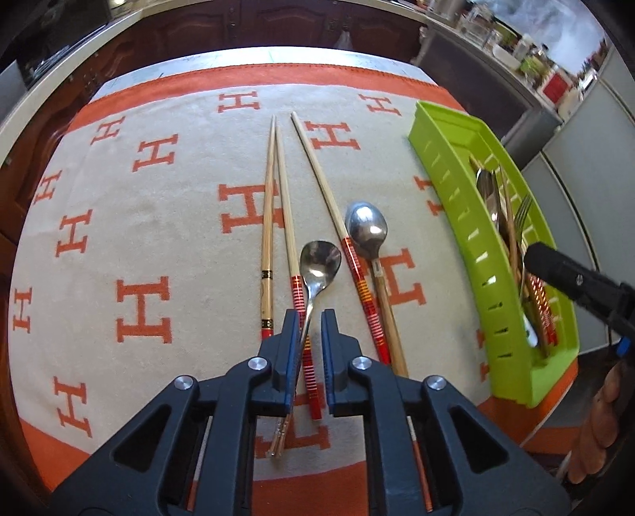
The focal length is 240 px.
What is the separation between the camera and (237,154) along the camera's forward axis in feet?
0.64

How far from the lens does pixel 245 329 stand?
0.14 m

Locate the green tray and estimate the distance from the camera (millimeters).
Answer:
(468, 222), 171 millimeters

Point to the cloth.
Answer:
(159, 222)

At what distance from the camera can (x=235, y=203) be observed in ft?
0.57

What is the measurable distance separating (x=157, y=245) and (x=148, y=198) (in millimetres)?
48

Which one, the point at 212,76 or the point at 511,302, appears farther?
the point at 212,76

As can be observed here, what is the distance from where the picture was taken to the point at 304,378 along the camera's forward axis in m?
0.13

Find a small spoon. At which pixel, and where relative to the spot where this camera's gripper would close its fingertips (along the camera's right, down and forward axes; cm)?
(320, 260), offset (0.6, -2.8, 2.3)

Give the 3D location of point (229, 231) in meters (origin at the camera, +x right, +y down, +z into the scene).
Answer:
(-0.057, -0.012, 0.164)

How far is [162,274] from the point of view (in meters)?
0.14

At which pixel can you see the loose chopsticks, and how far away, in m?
[268,200], 0.176 m

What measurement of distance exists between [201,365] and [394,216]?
0.18 m

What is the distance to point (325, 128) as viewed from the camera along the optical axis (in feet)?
0.74

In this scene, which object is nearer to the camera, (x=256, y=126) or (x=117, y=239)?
(x=117, y=239)

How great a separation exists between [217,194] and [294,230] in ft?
0.22

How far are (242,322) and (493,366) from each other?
196mm

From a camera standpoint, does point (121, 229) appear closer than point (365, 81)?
Yes

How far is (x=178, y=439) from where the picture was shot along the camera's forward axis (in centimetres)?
4.2

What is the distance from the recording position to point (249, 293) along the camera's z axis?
0.486 ft

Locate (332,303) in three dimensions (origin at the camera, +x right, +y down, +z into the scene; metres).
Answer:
(0.014, 0.035, 0.153)
